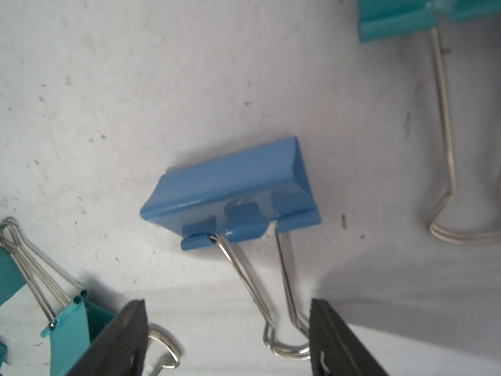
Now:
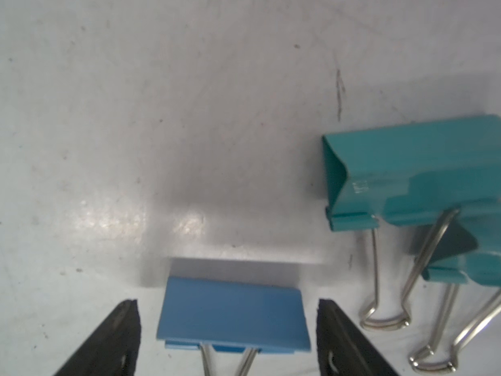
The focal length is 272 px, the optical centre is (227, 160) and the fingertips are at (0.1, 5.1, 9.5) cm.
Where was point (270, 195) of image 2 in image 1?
[286, 25]
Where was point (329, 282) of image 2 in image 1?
[375, 158]
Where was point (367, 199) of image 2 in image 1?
out of view
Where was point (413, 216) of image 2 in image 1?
out of view
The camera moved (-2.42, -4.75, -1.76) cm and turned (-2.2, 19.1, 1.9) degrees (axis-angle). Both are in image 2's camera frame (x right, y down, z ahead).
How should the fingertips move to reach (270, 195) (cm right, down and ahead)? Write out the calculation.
In image 1: (286, 25)
Lens distortion: small
With the camera's turn undone = (286, 25) rotated by (2.2, -19.1, -1.9) degrees = (190, 13)
Shift in y = 13 - 195 = -182 px
Pixels from centre = 13 - 160 = -147 px
Depth = (focal length * move down - pixels from centre * move ahead) / shift = (272 * (-4.75) - (-147) * (-1.76)) / (-182) = (-1292 - 258.72) / (-182) = -1550.72 / (-182) = 8.5 cm
Right of the camera = (x - centre x) * depth / focal length = (270 - 227) * 8.5 / 272 = 1.3 cm
Down from the camera = (y - centre y) * depth / focal length = (195 - 160) * 8.5 / 272 = 1.1 cm
From the fingertips = (right, down, depth) - fingertips = (1.3, 1.1, 8.5) - (0.1, 5.1, 9.5) = (1.2, -4.0, -1.0) cm
Between the fingers? no
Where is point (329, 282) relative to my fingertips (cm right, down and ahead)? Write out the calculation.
In image 1: (375, 158)
Lens distortion: small
With the camera's turn undone = (375, 158) rotated by (2.2, -19.1, -1.9) degrees = (272, 145)
Shift in y = 145 - 282 = -137 px
Pixels from centre = 145 - 160 = -15 px
Depth = (focal length * move down - pixels from centre * move ahead) / shift = (272 * (-4.75) - (-15) * (-1.76)) / (-137) = (-1292 - 26.4) / (-137) = -1318.4 / (-137) = 9.6 cm
Right of the camera ~ 3.6 cm
Down from the camera ~ 4.0 cm
From the fingertips = (right, down, depth) - fingertips = (3.6, 4.0, 9.6) - (0.1, 5.1, 9.5) = (3.5, -1.1, 0.1) cm
Between the fingers? maybe
